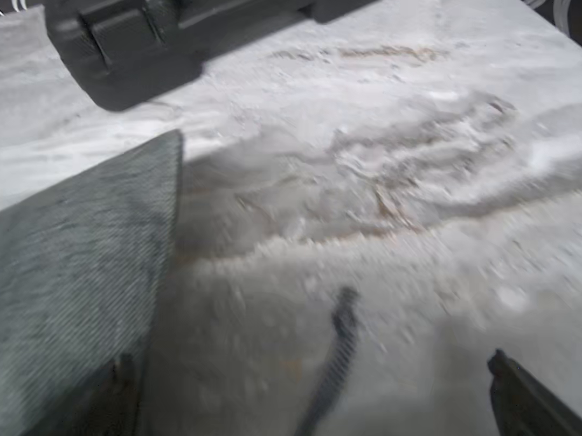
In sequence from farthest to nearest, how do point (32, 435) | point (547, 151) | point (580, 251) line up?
1. point (547, 151)
2. point (580, 251)
3. point (32, 435)

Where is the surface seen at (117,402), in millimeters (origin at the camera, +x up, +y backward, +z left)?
(-39, -91, 39)

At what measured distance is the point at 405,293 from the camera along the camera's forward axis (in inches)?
6.08

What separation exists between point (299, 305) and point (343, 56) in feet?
0.548

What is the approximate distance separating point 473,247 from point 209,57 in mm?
218

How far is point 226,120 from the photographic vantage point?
0.746 feet

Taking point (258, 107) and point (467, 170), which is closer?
point (467, 170)

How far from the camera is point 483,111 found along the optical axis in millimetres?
198

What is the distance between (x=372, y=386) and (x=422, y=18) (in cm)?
23.9

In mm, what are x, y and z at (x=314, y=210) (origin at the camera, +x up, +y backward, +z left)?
(4, -182, -13)

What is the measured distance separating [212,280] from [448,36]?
0.714 ft

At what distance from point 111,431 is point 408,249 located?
0.124 meters

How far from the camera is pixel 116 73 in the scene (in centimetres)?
22.3

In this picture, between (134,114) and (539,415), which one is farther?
(134,114)

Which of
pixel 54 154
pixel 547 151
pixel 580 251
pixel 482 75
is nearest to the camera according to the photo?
pixel 580 251

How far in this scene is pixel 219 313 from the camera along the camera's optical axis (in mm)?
164

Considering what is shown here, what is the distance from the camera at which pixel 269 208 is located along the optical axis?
18.8 cm

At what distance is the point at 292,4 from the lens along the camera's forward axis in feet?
0.780

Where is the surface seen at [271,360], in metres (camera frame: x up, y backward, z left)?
(-0.052, -0.151, 0.007)

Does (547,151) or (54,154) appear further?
(54,154)

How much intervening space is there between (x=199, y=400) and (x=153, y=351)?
1.13 inches

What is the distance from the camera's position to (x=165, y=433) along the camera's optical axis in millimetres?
145

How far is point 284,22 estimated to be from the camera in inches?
10.86
